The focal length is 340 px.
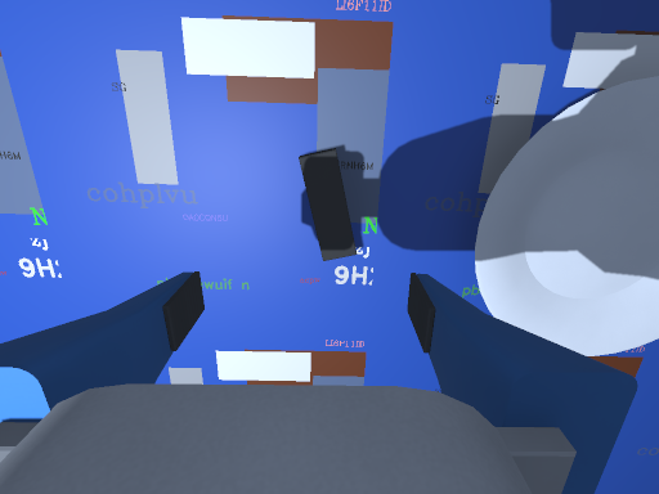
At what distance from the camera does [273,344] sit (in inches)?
10.54

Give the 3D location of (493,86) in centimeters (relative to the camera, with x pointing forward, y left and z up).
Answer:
(20.5, -10.0, 9.8)

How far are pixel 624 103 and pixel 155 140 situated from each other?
0.28m

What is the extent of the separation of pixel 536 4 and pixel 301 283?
0.732 feet

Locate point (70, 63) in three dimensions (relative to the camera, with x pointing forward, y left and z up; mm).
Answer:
(198, 154, 109)

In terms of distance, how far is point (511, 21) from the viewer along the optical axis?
19.3cm

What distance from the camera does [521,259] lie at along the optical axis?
23.8cm

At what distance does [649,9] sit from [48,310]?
44.2 centimetres

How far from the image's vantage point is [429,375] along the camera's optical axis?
0.28 m

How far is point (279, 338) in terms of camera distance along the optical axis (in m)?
0.27

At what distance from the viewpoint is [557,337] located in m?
0.25

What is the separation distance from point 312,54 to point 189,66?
0.07 metres

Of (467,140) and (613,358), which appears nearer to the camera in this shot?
(467,140)

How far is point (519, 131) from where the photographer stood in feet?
0.70

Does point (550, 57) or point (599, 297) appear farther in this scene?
point (599, 297)

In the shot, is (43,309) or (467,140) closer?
(467,140)

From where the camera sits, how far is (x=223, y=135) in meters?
0.21
